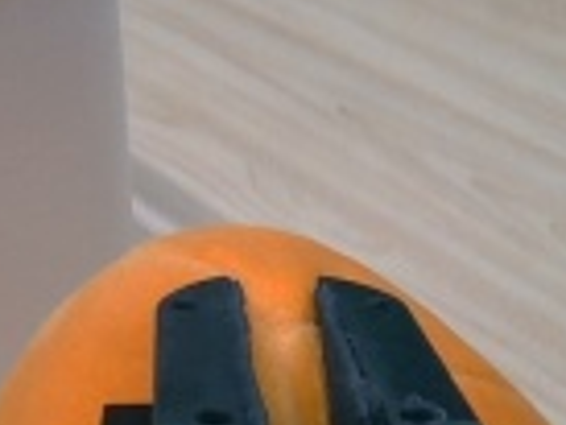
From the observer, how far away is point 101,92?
0.724 feet

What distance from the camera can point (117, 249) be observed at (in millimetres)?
253

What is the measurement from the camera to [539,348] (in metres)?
0.31

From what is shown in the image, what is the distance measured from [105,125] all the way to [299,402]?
0.15 meters

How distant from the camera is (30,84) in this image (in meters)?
0.20

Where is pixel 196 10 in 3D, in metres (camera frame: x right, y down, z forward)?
(-0.049, -0.111, 0.503)

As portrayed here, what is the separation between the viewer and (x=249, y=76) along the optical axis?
0.45m

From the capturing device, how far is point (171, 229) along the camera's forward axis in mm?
354

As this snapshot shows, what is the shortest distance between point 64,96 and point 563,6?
37.2cm

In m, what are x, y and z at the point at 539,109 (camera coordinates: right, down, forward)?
(0.116, -0.046, 0.431)

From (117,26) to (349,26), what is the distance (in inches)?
11.21

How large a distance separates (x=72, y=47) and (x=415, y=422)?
0.15 m

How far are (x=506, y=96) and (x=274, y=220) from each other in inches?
5.60

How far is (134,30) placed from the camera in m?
0.48

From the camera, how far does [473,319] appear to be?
32.2 cm

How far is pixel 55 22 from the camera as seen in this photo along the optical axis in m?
0.20

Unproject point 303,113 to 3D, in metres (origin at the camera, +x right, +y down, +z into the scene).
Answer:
(0.008, -0.045, 0.423)
